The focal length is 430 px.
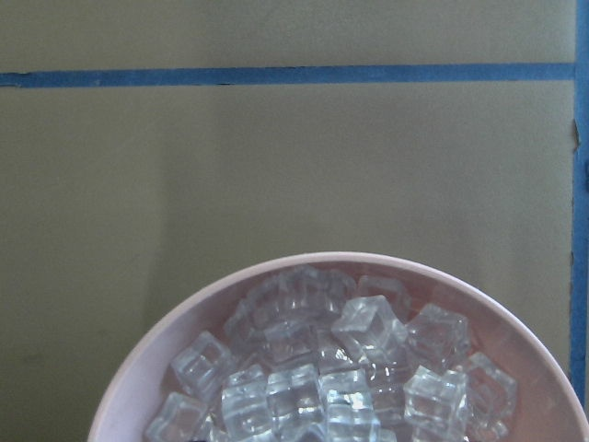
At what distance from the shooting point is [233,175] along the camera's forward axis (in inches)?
10.22

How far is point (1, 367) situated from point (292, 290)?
0.679 feet

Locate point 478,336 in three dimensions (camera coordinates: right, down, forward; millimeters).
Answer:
(81, 52, 189)

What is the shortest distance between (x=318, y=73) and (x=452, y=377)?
0.593 feet

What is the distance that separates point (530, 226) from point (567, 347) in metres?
0.077

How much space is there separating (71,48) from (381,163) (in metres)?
0.201

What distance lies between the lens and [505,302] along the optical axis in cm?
25.8

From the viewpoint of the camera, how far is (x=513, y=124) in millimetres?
254

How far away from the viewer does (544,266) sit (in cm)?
25.6

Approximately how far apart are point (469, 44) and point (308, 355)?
0.660ft

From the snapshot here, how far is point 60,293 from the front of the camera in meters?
0.265

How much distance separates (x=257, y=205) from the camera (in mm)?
260

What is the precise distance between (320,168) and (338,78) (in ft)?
0.178

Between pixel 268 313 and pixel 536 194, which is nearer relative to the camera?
pixel 268 313

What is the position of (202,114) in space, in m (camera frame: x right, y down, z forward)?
(-0.056, -0.064, 0.258)

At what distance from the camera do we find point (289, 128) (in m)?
0.257

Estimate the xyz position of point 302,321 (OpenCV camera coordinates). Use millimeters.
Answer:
(3, 48, 201)

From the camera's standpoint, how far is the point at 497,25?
0.252 metres

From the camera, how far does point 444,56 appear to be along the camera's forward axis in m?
0.253

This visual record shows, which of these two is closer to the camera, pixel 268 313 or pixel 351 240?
pixel 268 313
